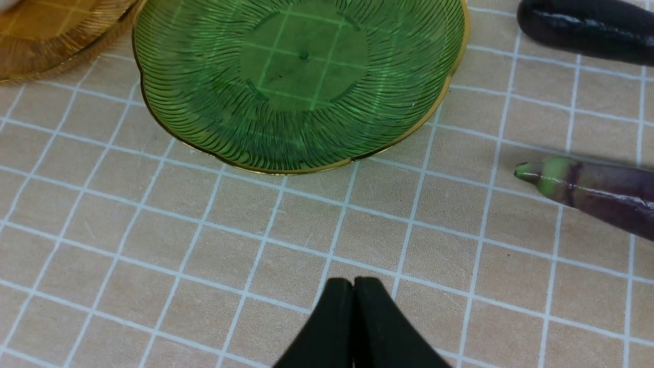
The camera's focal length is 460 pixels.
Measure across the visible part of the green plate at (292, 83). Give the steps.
True span: about 22.3 cm
Edges: (141, 87), (447, 87)
Span in pixels = 447 - 141 = 306 px
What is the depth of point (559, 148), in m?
0.344
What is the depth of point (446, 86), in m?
0.328
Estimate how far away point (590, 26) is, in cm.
34.7
